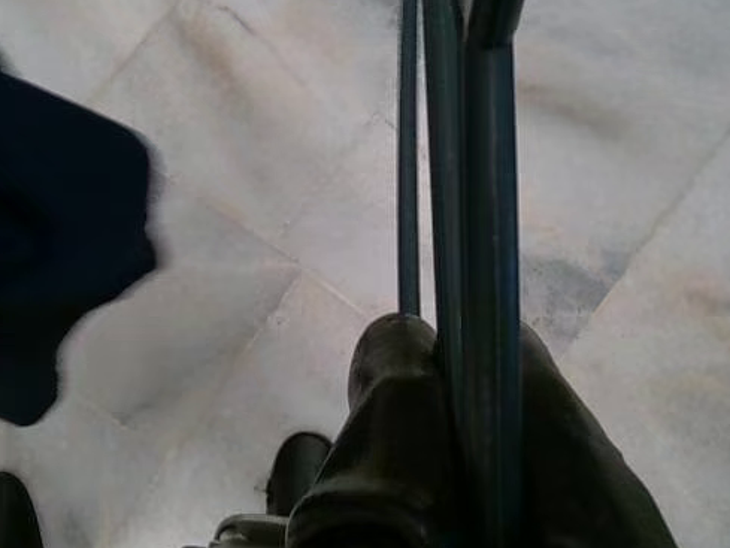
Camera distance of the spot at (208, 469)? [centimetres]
roughly 61.6 centimetres
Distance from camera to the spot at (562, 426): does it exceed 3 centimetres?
yes
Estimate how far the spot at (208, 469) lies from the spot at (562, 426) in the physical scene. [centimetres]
roughly 60.9 centimetres
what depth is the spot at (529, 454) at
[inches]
roughly 2.5 inches
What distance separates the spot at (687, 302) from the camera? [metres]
roughly 0.653 metres
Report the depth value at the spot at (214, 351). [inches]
roughly 24.7 inches
